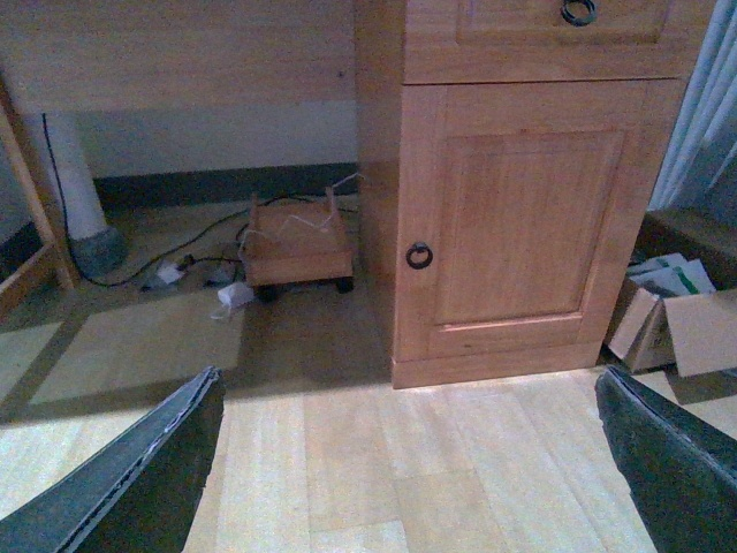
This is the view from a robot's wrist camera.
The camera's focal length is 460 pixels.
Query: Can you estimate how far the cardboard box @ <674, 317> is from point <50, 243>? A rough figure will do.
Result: Best guess: 1410mm.
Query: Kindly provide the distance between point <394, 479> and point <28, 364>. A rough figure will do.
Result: They're about 812mm apart.
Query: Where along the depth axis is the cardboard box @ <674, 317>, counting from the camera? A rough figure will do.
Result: Close to 817mm.
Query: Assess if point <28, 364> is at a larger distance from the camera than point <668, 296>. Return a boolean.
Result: true
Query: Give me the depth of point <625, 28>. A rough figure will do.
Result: 583mm or so.
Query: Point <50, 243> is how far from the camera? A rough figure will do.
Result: Somewhere near 1155mm.
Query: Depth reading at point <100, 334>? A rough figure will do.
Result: Approximately 1039mm.
